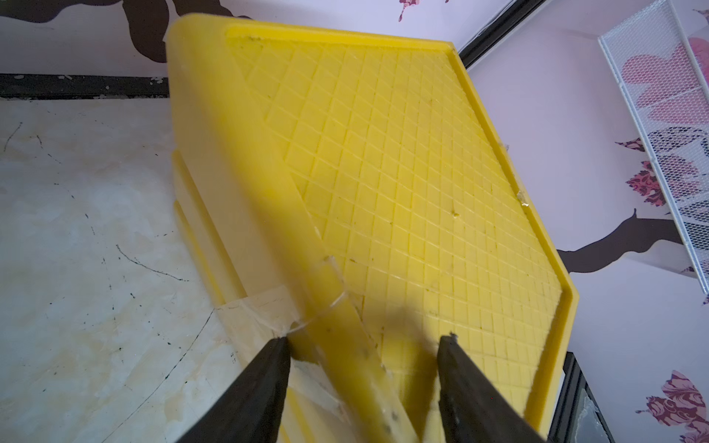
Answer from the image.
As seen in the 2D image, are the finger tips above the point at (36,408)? yes
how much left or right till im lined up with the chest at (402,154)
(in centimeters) 2.1 cm right
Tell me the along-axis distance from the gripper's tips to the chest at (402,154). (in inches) roughly 2.1 in
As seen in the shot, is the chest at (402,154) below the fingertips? no
